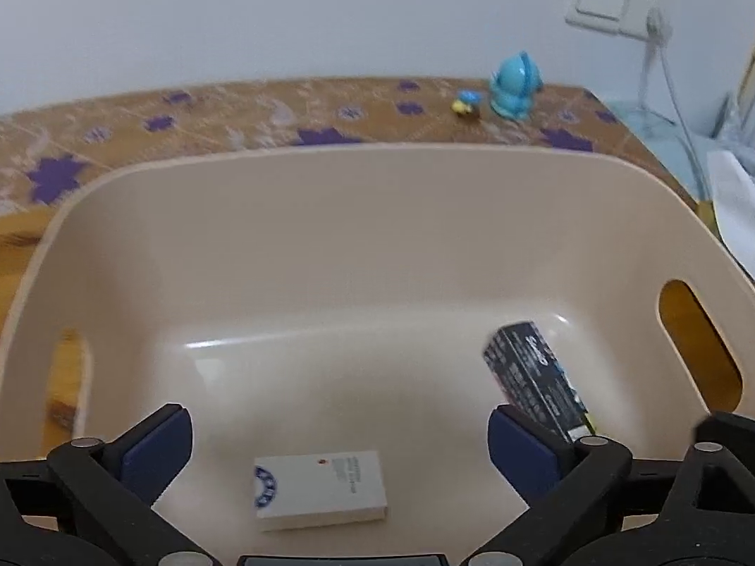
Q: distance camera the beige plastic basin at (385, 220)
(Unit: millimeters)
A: That's 264 millimeters.
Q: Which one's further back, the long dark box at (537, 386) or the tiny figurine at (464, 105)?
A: It would be the tiny figurine.
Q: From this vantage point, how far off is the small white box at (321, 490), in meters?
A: 0.228 meters or so.
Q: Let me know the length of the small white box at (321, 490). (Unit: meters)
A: Roughly 0.060 meters at its longest.
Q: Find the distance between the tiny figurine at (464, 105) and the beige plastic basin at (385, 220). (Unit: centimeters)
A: That's roughly 28.9 centimeters.
